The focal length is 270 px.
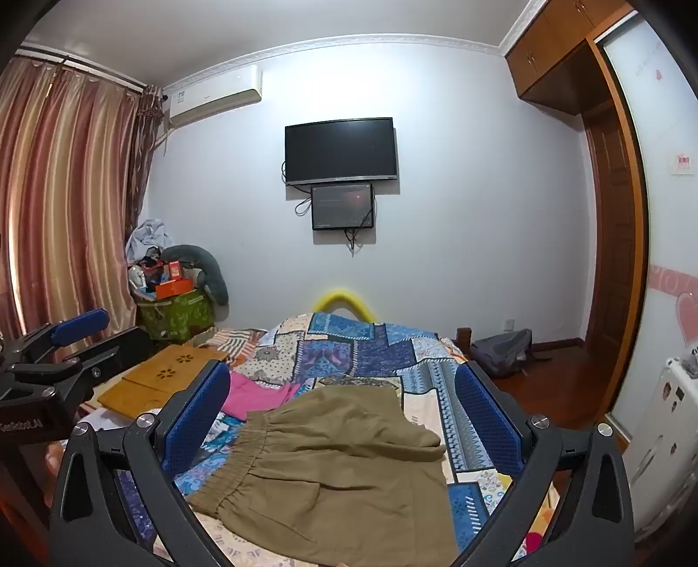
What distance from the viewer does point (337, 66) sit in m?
1.50

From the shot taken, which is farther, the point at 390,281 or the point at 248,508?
the point at 390,281

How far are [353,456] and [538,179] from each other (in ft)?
6.99

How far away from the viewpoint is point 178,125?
172.6 centimetres

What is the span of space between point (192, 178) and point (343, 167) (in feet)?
4.05

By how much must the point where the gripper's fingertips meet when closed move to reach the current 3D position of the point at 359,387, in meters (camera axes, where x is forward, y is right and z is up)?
(0.512, 0.043, -0.208)

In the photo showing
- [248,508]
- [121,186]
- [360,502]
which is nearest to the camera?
[248,508]

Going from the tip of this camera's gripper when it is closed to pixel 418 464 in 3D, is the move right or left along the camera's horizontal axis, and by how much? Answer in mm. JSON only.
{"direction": "right", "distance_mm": 139}

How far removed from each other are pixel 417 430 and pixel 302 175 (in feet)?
5.28

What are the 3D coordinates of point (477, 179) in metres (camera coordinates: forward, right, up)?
(1.574, 0.931, 0.752)

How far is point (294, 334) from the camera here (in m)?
1.01

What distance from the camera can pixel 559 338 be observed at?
172.3cm

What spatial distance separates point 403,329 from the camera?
3.284 ft

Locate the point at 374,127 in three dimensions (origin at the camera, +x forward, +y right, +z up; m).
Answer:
(1.523, 0.215, 1.051)

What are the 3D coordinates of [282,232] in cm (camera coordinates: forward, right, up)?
(180.7, -40.7, 39.2)

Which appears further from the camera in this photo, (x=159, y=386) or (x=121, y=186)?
(x=121, y=186)

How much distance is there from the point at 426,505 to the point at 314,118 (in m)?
2.04

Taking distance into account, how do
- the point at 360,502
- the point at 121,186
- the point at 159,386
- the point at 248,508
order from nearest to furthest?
1. the point at 248,508
2. the point at 360,502
3. the point at 159,386
4. the point at 121,186

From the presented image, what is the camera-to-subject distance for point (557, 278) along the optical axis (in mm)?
1629

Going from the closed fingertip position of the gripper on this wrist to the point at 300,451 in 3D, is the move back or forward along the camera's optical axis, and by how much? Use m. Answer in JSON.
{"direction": "forward", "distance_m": 0.268}

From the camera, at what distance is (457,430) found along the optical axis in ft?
1.62

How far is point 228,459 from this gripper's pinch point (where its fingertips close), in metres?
0.37

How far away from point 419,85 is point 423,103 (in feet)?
0.55

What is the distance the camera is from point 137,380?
73.7 centimetres

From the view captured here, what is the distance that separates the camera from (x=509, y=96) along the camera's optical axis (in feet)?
4.52

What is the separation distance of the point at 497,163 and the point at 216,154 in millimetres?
2088
